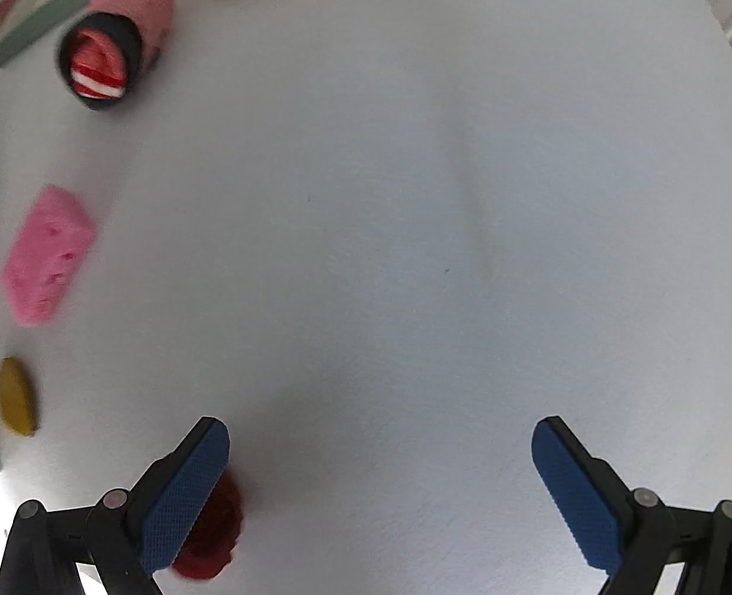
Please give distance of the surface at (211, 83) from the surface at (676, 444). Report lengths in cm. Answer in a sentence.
They're about 37.8 cm apart.
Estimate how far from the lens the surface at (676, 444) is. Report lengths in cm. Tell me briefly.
Roughly 16.6 cm.
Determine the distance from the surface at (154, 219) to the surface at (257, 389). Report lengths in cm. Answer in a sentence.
That's roughly 10.6 cm.
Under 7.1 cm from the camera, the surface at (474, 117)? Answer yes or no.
no
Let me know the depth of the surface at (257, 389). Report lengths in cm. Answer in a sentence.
Its depth is about 16.4 cm.
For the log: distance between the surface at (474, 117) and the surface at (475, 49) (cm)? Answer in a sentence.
I'd say 5.5 cm.
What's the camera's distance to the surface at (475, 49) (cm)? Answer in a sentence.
I'd estimate 17.6 cm.
